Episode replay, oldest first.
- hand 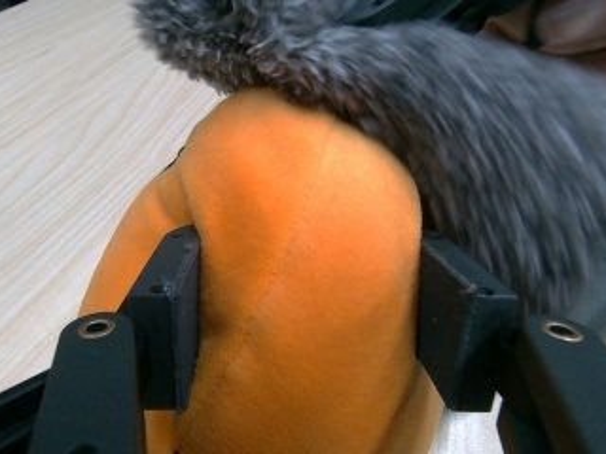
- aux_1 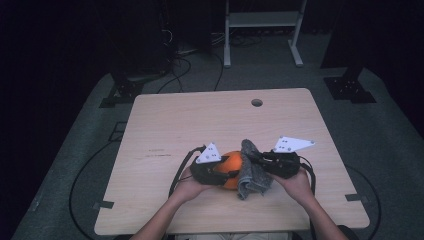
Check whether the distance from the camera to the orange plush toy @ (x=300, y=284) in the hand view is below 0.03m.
no
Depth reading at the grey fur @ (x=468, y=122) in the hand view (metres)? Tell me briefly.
Approximately 0.102m.
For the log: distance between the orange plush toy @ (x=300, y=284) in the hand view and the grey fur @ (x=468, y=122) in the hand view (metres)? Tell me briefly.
Close to 0.058m.
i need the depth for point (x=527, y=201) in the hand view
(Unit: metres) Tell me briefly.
0.104m from the camera.
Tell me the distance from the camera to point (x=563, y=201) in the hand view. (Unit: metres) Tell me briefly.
Roughly 0.104m from the viewpoint.
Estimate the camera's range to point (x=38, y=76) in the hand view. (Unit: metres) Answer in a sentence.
Point (x=38, y=76) in the hand view sits about 0.340m away.
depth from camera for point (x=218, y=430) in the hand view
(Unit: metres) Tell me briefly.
0.082m from the camera.
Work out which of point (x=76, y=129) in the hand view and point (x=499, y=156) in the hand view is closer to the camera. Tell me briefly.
Point (x=499, y=156) in the hand view.
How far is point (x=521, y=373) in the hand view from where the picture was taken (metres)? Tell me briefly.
Maybe 0.069m.
